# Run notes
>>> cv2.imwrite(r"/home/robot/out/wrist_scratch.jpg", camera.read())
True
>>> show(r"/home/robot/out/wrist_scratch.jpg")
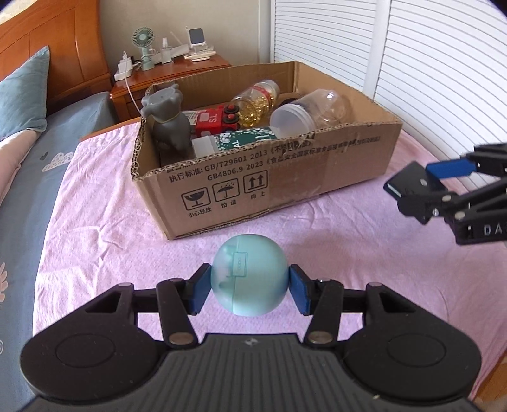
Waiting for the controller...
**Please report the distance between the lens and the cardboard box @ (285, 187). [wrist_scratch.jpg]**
~20.1 centimeters.

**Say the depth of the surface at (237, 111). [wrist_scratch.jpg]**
~26.0 centimeters.

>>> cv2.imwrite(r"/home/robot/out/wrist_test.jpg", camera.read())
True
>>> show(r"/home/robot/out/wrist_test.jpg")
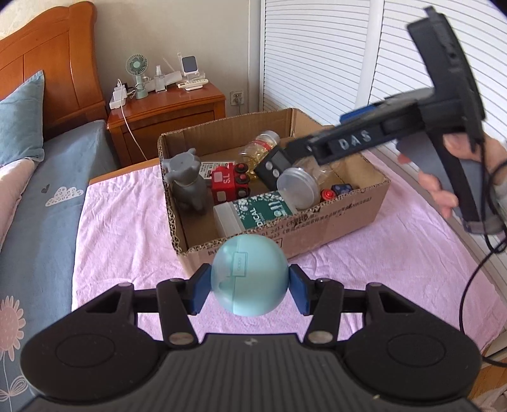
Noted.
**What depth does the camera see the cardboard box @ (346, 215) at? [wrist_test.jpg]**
~24.7 centimeters.

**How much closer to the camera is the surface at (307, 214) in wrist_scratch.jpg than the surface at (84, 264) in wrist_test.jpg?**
3.8 centimeters.

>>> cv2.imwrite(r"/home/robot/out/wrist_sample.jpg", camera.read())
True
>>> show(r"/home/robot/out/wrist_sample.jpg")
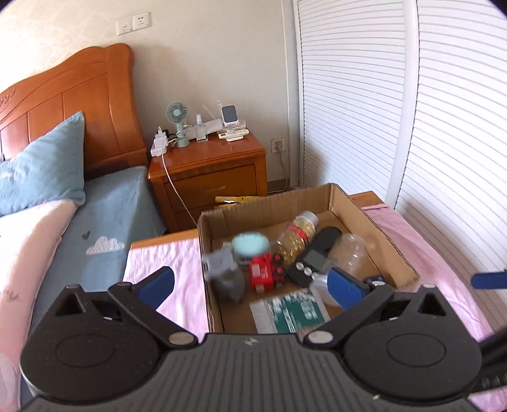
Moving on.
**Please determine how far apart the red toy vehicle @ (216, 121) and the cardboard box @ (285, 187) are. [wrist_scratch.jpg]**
~11.4 centimeters.

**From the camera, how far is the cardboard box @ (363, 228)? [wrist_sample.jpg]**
~34.3 centimeters.

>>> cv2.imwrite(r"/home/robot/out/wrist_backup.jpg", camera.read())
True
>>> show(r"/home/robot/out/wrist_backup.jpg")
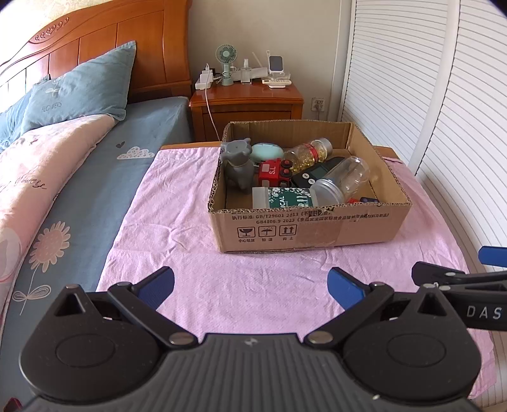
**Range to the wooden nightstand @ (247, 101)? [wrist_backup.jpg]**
~87.7 centimeters.

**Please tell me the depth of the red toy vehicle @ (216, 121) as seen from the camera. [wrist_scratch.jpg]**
~24.5 centimeters.

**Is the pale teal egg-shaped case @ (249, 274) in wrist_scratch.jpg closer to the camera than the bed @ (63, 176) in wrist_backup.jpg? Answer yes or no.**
Yes.

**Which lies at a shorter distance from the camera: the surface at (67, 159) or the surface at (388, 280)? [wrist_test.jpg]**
The surface at (388, 280).

